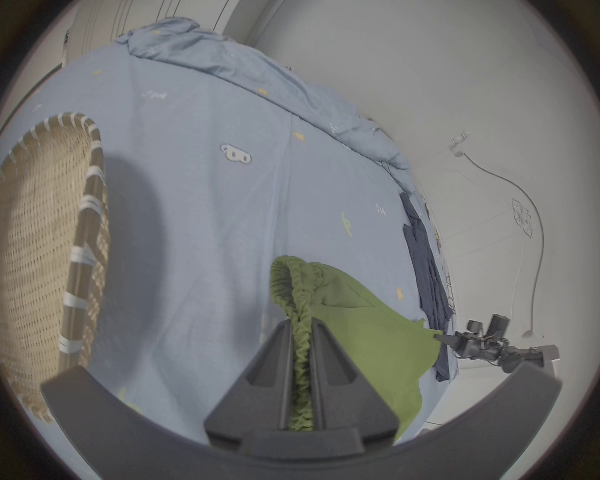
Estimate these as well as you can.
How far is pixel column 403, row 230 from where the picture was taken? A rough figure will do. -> approximately 20 in
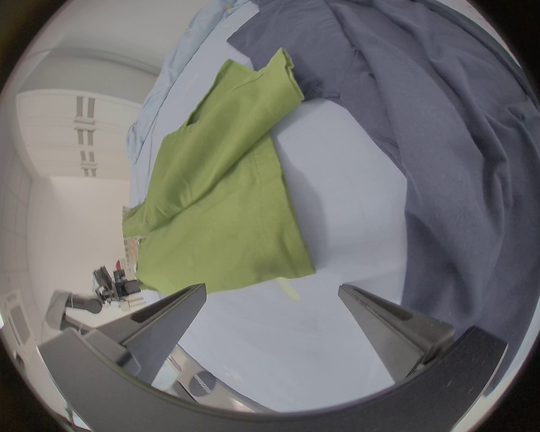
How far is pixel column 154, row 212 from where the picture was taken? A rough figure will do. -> approximately 7 in
